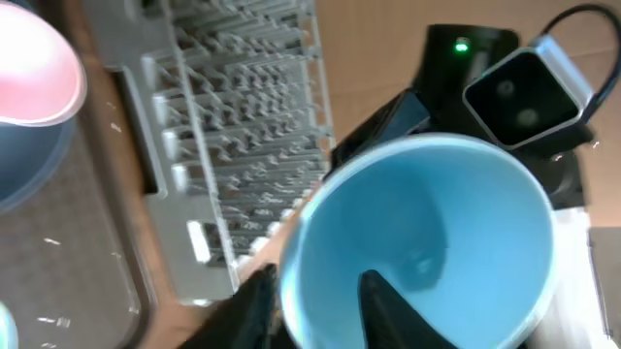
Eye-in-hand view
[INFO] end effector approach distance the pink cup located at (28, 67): 0.152m
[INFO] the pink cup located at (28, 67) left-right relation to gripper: left
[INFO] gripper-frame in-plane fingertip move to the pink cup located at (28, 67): left: 0.194m, then up: 0.044m
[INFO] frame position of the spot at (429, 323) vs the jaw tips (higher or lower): lower
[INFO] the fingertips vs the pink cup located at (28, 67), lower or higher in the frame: lower
